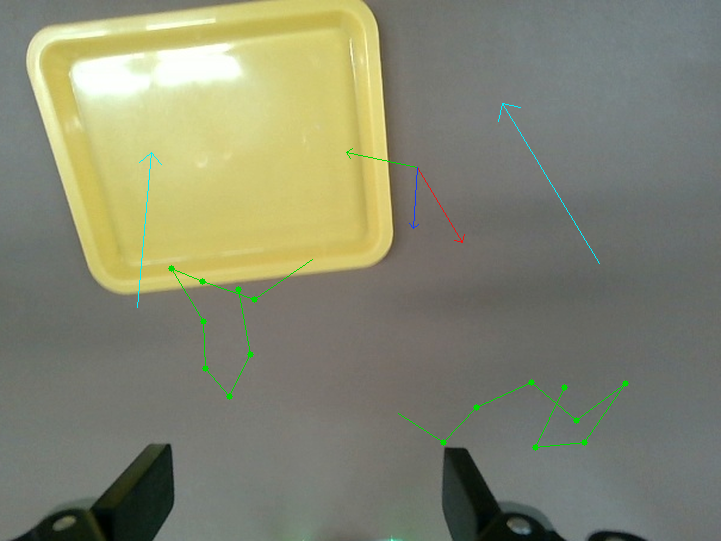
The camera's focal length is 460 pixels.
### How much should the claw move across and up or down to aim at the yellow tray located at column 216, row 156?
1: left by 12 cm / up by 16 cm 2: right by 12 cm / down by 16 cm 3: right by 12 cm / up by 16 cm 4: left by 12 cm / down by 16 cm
1

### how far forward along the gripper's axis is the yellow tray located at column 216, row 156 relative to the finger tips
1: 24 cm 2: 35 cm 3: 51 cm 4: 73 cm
2

